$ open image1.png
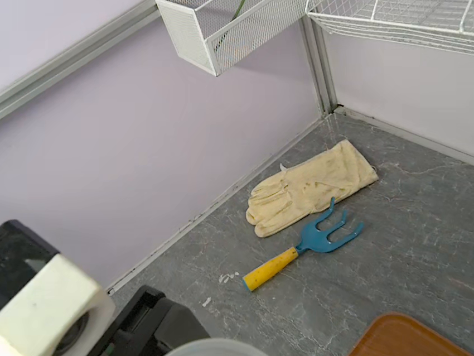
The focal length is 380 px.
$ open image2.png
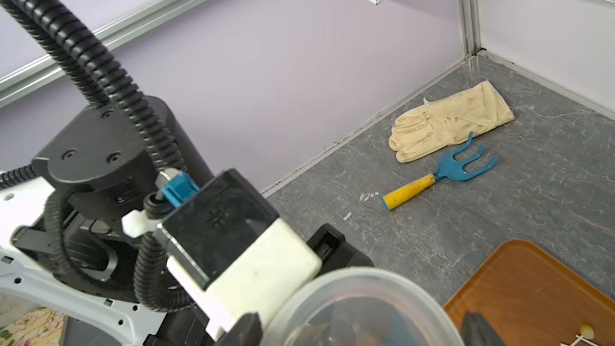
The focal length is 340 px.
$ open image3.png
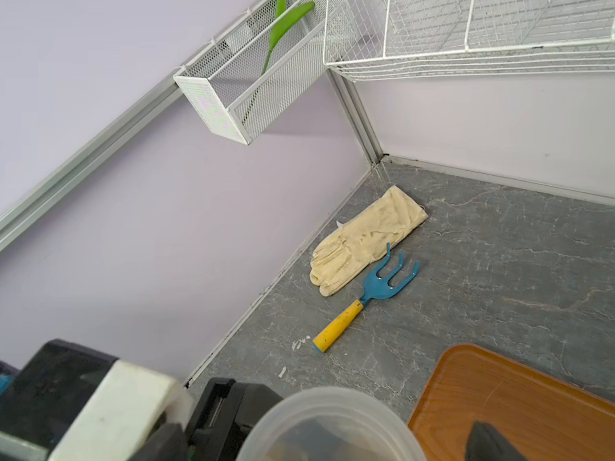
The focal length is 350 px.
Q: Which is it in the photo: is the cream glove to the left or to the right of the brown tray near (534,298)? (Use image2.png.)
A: Left
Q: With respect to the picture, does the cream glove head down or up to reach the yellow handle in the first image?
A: Down
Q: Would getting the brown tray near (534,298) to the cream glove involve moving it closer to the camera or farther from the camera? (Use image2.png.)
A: Farther
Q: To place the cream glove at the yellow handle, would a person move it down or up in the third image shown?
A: Down
